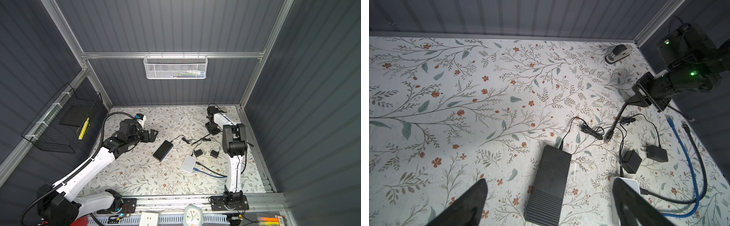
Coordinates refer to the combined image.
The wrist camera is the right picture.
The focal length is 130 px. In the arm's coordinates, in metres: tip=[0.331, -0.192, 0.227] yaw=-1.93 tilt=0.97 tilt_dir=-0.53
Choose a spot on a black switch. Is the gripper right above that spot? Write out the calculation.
Black switch: pixel (552, 171)
Going straight down, the gripper lands at: (524, 185)
Error right in the image ≈ 0.057 m
Error up in the image ≈ 0.024 m
Image right, in the arm's axes = (cos(yaw), sin(yaw)) = (cos(-1.93), sin(-1.93)) = (-0.352, -0.936)
Image up, in the arm's axes = (-sin(yaw), cos(yaw)) = (0.936, -0.352)
Move = error right · image right + error up · image up = 0.057 · (-0.352, -0.936) + 0.024 · (0.936, -0.352) = (0.002, -0.062) m
New position = tip + move = (0.331, -0.192) + (0.002, -0.062) = (0.333, -0.254) m
Distance to move = √(0.002² + (-0.062)²) = 0.062 m
Lined up (within 0.02 m)? 0.062 ≥ 0.02, so no
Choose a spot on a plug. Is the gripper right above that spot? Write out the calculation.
Plug: pixel (608, 137)
Going straight down, the gripper lands at: (524, 185)
Error right in the image ≈ 0.239 m
Error up in the image ≈ 0.117 m
Image right, in the arm's axes = (cos(yaw), sin(yaw)) = (cos(-1.93), sin(-1.93)) = (-0.352, -0.936)
Image up, in the arm's axes = (-sin(yaw), cos(yaw)) = (0.936, -0.352)
Move = error right · image right + error up · image up = 0.239 · (-0.352, -0.936) + 0.117 · (0.936, -0.352) = (0.025, -0.265) m
New position = tip + move = (0.331, -0.192) + (0.025, -0.265) = (0.356, -0.457) m
Distance to move = √(0.025² + (-0.265)²) = 0.266 m
Lined up (within 0.02 m)? 0.266 ≥ 0.02, so no
